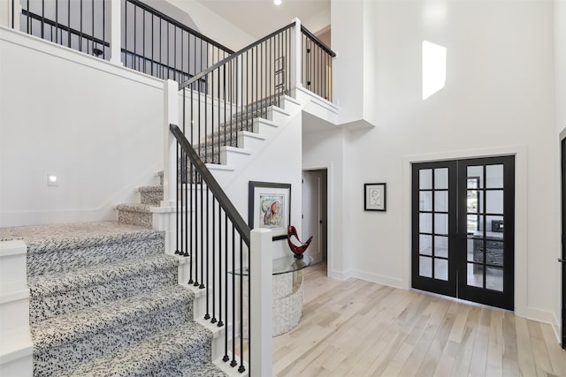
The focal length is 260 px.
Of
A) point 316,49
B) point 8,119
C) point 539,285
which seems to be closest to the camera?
point 8,119

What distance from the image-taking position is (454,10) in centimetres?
369

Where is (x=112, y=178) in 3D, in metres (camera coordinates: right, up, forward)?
(-1.99, 0.11, 3.07)

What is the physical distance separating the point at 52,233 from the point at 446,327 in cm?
383

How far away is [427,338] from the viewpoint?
2.67m

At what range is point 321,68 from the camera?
4531 millimetres

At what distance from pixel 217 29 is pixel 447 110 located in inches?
196

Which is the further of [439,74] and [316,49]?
[316,49]

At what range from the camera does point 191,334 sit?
1594 millimetres

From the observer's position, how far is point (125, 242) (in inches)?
74.0

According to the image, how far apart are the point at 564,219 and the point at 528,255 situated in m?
0.82

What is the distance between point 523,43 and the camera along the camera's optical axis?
10.5 ft

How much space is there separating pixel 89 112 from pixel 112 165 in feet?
2.02

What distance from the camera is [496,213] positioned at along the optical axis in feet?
11.1

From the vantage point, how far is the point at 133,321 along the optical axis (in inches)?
59.1

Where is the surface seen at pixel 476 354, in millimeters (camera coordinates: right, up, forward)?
(1780, -1531, 2416)

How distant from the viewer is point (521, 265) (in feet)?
10.5

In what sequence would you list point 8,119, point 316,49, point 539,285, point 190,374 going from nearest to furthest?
point 190,374, point 8,119, point 539,285, point 316,49

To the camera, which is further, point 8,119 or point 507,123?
point 507,123

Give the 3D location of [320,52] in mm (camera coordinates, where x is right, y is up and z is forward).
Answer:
(626, 2268, 4367)

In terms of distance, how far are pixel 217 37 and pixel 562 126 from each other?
5.98 m

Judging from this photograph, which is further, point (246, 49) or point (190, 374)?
point (246, 49)

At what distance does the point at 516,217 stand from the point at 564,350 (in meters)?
1.40
